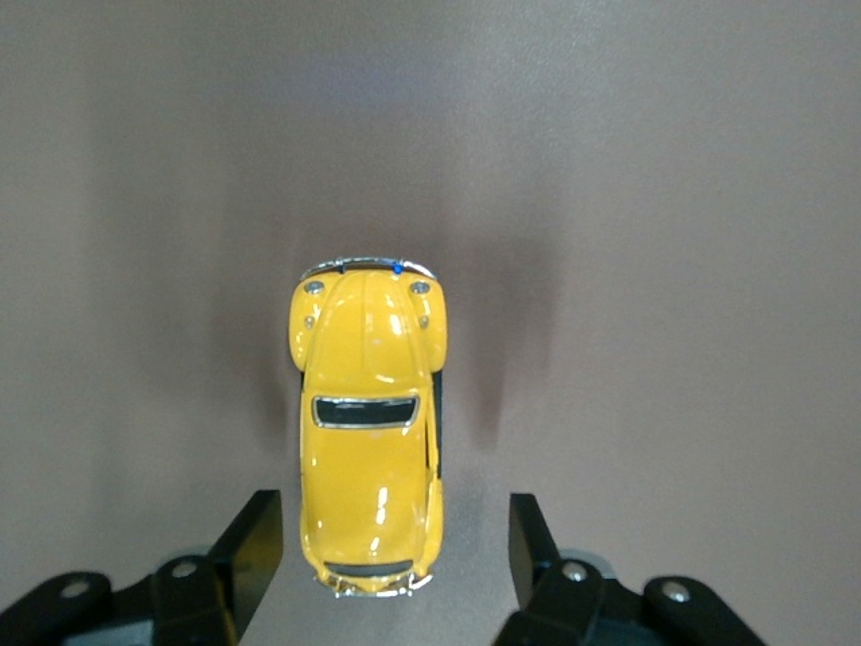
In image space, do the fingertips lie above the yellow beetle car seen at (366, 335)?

No.

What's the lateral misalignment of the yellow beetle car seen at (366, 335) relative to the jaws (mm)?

My estimate is 8 mm to the left.

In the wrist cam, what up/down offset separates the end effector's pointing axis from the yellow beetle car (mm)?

59 mm up.

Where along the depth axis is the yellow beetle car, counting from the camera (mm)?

Close to 141 mm.

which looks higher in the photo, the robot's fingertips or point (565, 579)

In the photo, the robot's fingertips appear higher than point (565, 579).

